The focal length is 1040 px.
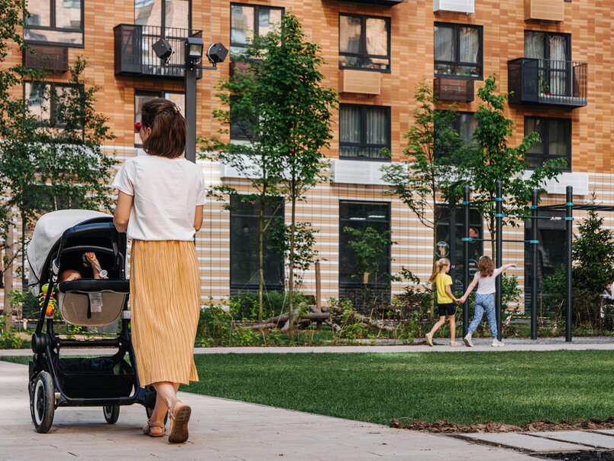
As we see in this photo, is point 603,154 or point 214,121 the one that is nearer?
point 214,121

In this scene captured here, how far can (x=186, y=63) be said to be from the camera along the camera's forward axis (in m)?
15.3

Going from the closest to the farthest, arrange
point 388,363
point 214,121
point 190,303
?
point 190,303 → point 388,363 → point 214,121

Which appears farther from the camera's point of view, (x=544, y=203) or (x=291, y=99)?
(x=544, y=203)

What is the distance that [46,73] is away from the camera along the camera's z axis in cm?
2849

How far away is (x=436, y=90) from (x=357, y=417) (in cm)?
2907

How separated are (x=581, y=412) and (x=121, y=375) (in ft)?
12.5

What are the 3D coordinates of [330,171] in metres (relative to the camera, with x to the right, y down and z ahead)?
(0.78, -1.97, 34.74)

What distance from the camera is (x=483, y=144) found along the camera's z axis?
26438 mm

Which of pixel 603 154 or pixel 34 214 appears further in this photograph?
pixel 603 154

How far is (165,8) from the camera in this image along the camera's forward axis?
1306 inches

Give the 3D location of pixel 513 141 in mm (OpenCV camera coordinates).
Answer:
(7521, -3254, 37938)

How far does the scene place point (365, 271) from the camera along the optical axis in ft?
114

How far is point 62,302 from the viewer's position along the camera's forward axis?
7.45 metres

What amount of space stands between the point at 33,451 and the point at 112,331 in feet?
66.1

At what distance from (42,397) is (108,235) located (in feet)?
4.08

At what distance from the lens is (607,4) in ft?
130

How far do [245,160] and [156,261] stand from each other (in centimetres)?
2703

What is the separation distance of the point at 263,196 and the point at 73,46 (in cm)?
855

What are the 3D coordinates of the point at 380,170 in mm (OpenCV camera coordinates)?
(2445, -2003, 34493)

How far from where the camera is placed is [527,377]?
12814mm

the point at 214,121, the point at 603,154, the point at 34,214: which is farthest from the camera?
the point at 603,154

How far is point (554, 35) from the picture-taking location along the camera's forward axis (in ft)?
128
